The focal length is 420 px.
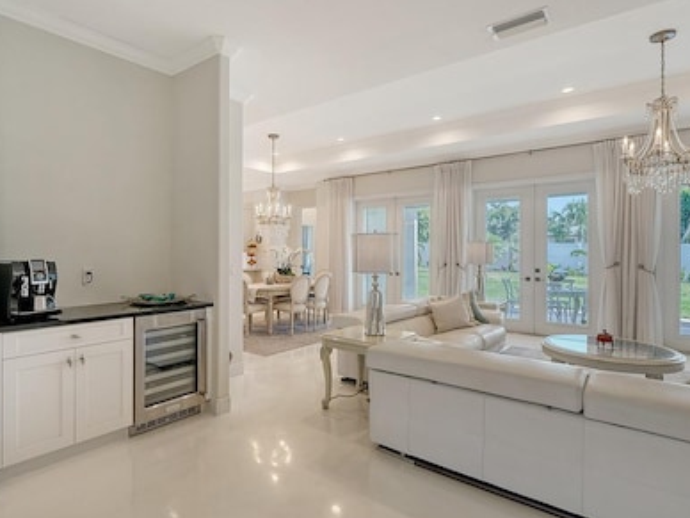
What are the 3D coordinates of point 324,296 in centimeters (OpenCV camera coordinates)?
(-38, 64, 718)

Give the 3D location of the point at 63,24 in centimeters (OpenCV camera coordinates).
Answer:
(-203, -168, 287)

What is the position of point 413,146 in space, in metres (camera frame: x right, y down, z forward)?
(1.02, -1.72, 6.60)

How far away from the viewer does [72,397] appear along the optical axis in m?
2.54

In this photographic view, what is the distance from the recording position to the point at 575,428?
2103 millimetres

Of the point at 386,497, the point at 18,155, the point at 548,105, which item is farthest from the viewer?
the point at 548,105

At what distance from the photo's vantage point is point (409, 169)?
7.75 metres

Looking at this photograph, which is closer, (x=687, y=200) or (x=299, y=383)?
(x=299, y=383)

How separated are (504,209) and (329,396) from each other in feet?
15.6

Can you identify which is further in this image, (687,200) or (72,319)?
(687,200)

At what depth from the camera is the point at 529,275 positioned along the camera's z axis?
6.76m

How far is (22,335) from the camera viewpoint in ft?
7.60

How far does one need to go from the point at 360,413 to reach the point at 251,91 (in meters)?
3.25

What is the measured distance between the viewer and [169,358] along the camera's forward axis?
3.11 metres

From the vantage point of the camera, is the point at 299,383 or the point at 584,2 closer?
the point at 584,2

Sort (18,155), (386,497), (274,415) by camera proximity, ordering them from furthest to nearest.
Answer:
(274,415)
(18,155)
(386,497)

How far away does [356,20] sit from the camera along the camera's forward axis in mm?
3002

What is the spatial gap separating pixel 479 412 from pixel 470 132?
4.63m

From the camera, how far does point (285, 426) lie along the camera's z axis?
124 inches

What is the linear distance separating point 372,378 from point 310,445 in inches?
24.9

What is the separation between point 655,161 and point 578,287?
2.78 meters

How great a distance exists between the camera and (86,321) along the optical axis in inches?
101

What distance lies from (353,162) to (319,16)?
444cm
